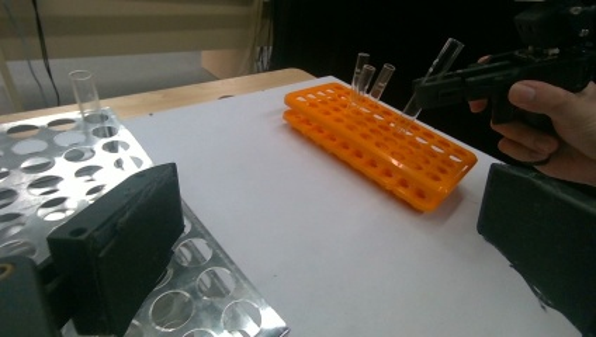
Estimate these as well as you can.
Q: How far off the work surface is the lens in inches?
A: 8.7 inches
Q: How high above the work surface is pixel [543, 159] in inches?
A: 4.0 inches
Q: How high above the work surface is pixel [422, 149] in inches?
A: 1.9 inches
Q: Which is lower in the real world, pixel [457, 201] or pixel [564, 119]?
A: pixel [457, 201]
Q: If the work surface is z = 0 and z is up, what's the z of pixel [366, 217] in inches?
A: 0.0 inches
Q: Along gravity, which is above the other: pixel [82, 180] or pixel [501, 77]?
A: pixel [501, 77]
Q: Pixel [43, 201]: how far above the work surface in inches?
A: 2.9 inches
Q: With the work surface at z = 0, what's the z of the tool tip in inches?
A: 6.2 inches
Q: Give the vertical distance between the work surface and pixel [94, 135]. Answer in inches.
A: 2.9 inches
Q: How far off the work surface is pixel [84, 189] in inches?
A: 2.9 inches
